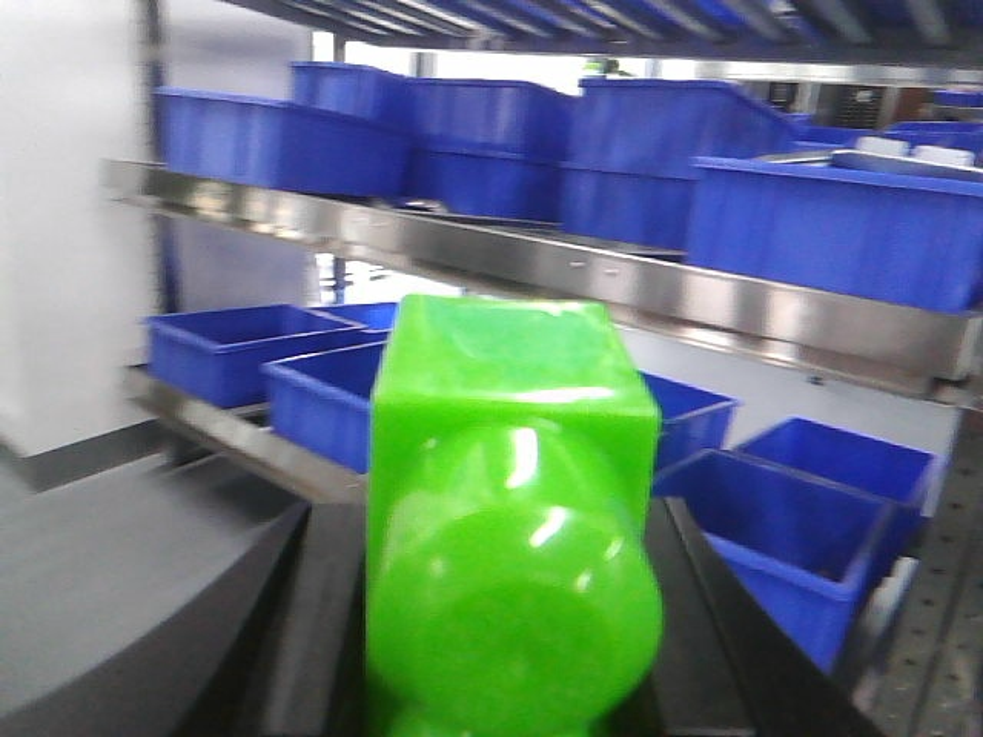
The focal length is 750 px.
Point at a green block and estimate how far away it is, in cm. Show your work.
Pixel: (507, 446)
Endpoints: (367, 515), (647, 515)
Size in pixels = 647 - 367 = 280 px
True size ~ 3.4 cm
Depth = focal length * true size / size in pixels = 750 * 3.4 / 280 = 9.1 cm
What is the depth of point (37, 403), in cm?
201.2
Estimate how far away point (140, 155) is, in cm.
201.3
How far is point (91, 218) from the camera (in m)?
1.979
